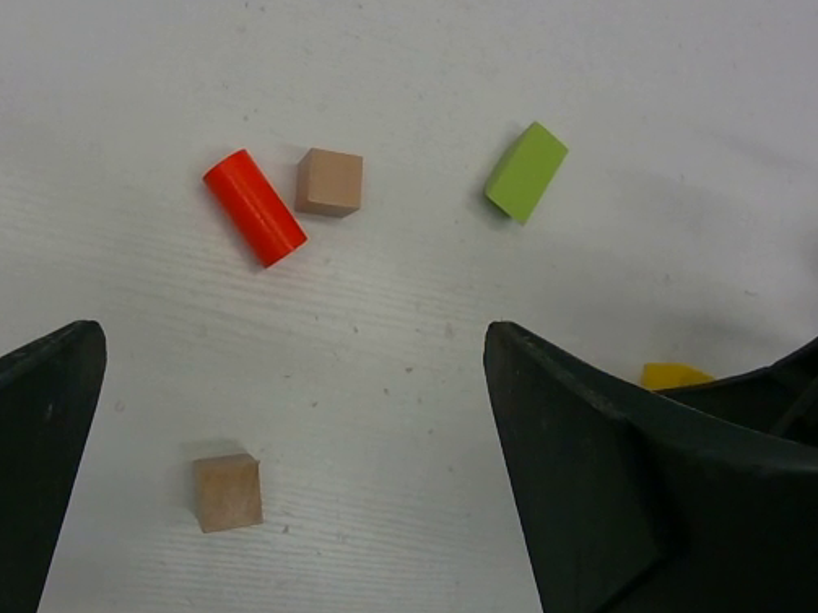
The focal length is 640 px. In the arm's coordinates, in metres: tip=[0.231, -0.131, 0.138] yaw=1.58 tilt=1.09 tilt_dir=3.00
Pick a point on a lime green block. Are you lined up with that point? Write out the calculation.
Lime green block: at (530, 161)
Going straight down, the gripper lands at: (213, 387)
Error right in the picture ≈ 0.156 m
Error up in the picture ≈ 0.116 m
Picture right, in the arm's axes = (cos(yaw), sin(yaw)) = (cos(1.58), sin(1.58)) = (-0.009, 1.000)
Picture up, in the arm's axes = (-sin(yaw), cos(yaw)) = (-1.000, -0.009)
Move = error right × picture right + error up × picture up = 0.156 × (-0.009, 1.000) + 0.116 × (-1.000, -0.009) = (-0.117, 0.155) m
New position = tip + move = (0.231, -0.131) + (-0.117, 0.155) = (0.114, 0.024) m
Length of the move = √((-0.117)² + 0.155²) = 0.194 m
Lined up (within 0.02 m)? 0.194 ≥ 0.02, so no
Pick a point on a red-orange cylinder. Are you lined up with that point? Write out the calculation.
Red-orange cylinder: at (238, 184)
Going straight down, the gripper lands at: (213, 387)
Error right in the picture ≈ 0.005 m
Error up in the picture ≈ 0.086 m
Picture right, in the arm's axes = (cos(yaw), sin(yaw)) = (cos(1.58), sin(1.58)) = (-0.009, 1.000)
Picture up, in the arm's axes = (-sin(yaw), cos(yaw)) = (-1.000, -0.009)
Move = error right × picture right + error up × picture up = 0.005 × (-0.009, 1.000) + 0.086 × (-1.000, -0.009) = (-0.086, 0.004) m
New position = tip + move = (0.231, -0.131) + (-0.086, 0.004) = (0.145, -0.127) m
Length of the move = √((-0.086)² + 0.004²) = 0.086 m
Lined up (within 0.02 m)? 0.086 ≥ 0.02, so no
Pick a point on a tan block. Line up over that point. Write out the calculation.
Tan block: at (329, 176)
Going straight down, the gripper lands at: (213, 387)
Error right in the picture ≈ 0.045 m
Error up in the picture ≈ 0.093 m
Picture right, in the arm's axes = (cos(yaw), sin(yaw)) = (cos(1.58), sin(1.58)) = (-0.009, 1.000)
Picture up, in the arm's axes = (-sin(yaw), cos(yaw)) = (-1.000, -0.009)
Move = error right × picture right + error up × picture up = 0.045 × (-0.009, 1.000) + 0.093 × (-1.000, -0.009) = (-0.093, 0.044) m
New position = tip + move = (0.231, -0.131) + (-0.093, 0.044) = (0.138, -0.087) m
Length of the move = √((-0.093)² + 0.044²) = 0.103 m
Lined up before moving (within 0.02 m)? 0.103 ≥ 0.02, so no
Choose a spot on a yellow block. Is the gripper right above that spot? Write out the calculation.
Yellow block: at (657, 376)
Going straight down, the gripper lands at: (213, 387)
Error right in the picture ≈ 0.241 m
Error up in the picture ≈ 0.008 m
Picture right, in the arm's axes = (cos(yaw), sin(yaw)) = (cos(1.58), sin(1.58)) = (-0.009, 1.000)
Picture up, in the arm's axes = (-sin(yaw), cos(yaw)) = (-1.000, -0.009)
Move = error right × picture right + error up × picture up = 0.241 × (-0.009, 1.000) + 0.008 × (-1.000, -0.009) = (-0.010, 0.241) m
New position = tip + move = (0.231, -0.131) + (-0.010, 0.241) = (0.221, 0.110) m
Length of the move = √((-0.010)² + 0.241²) = 0.241 m
Lined up (within 0.02 m)? 0.241 ≥ 0.02, so no
